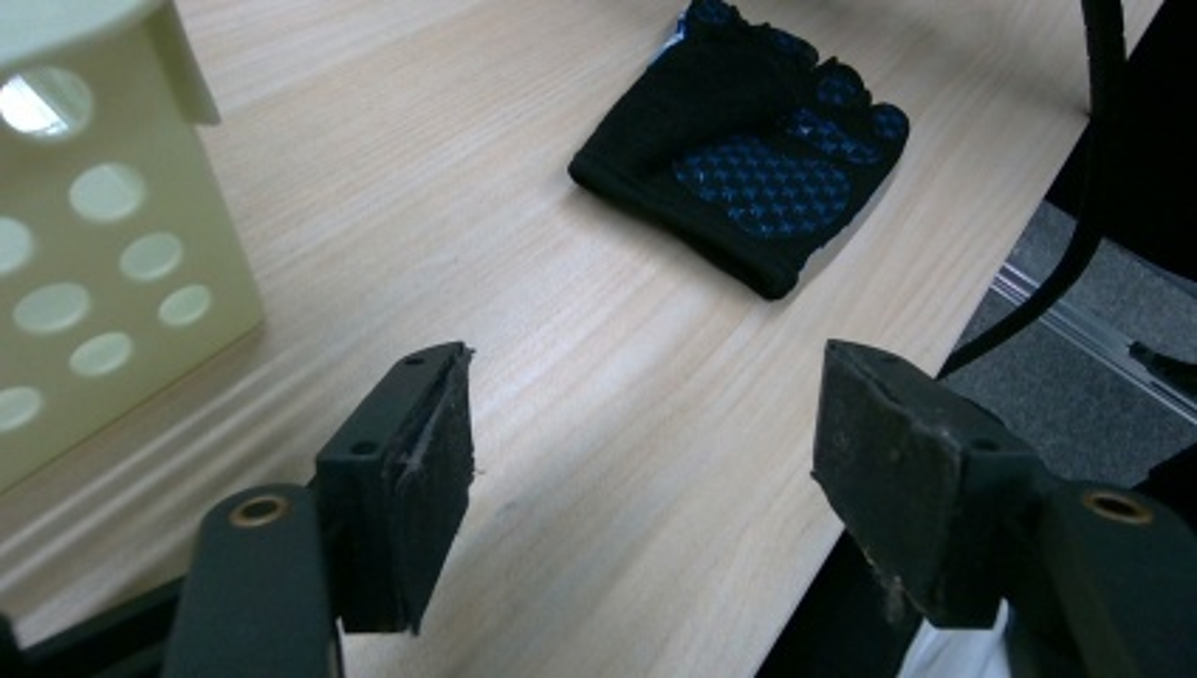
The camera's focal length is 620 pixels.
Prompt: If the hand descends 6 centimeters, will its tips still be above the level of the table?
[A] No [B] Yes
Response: [A] No

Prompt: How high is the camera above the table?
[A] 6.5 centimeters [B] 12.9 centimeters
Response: [B] 12.9 centimeters

